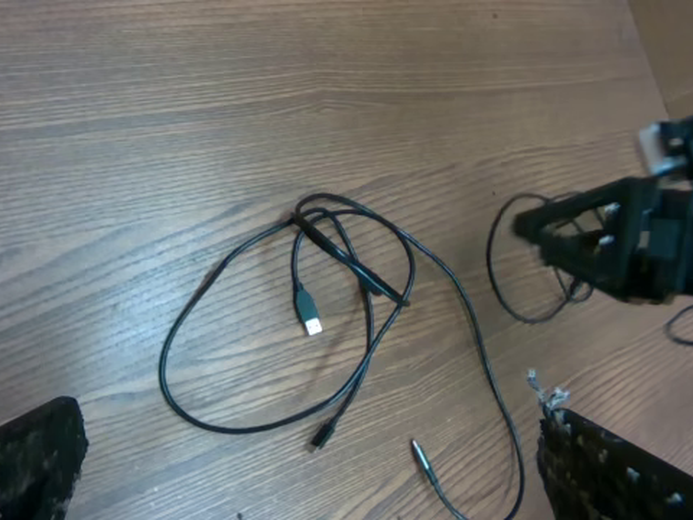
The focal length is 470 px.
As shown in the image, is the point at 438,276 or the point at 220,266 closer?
the point at 220,266

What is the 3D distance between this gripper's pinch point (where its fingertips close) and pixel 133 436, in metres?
0.312

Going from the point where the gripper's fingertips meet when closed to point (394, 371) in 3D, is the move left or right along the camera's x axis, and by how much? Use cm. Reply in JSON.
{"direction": "right", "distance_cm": 5.4}

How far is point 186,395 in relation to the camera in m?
0.370

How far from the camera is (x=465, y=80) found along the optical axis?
59.6 cm

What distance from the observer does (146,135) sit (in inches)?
15.47

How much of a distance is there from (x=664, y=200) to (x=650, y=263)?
0.041 m

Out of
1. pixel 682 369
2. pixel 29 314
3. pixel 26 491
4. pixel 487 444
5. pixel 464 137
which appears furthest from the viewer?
pixel 682 369

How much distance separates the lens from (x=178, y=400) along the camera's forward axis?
1.202ft

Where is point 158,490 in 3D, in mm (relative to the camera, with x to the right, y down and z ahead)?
(-144, 176, 348)

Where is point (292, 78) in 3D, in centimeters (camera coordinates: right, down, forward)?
(-5.5, -18.4, 47.4)

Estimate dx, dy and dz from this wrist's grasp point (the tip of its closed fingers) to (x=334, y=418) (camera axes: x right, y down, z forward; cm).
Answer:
(-0.5, 10.9, 32.8)

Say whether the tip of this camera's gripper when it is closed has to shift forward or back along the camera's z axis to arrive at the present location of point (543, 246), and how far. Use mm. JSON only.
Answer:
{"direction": "forward", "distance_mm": 241}

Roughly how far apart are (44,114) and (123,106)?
0.201ft

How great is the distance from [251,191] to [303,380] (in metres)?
0.179

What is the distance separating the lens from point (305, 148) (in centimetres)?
46.6

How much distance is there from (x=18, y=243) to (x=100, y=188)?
0.073 meters

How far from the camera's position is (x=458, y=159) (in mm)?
564

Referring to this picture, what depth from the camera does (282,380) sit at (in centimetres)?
41.0

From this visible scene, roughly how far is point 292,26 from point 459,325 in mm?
363

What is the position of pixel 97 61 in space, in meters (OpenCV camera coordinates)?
(-0.212, -0.169, 0.384)

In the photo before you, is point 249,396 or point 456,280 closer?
point 249,396

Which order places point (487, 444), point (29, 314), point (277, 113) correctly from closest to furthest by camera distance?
point (29, 314)
point (277, 113)
point (487, 444)

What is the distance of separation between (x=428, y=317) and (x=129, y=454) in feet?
1.005

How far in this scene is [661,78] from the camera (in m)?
0.817

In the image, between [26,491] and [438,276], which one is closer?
[26,491]

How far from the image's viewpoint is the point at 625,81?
0.774 meters
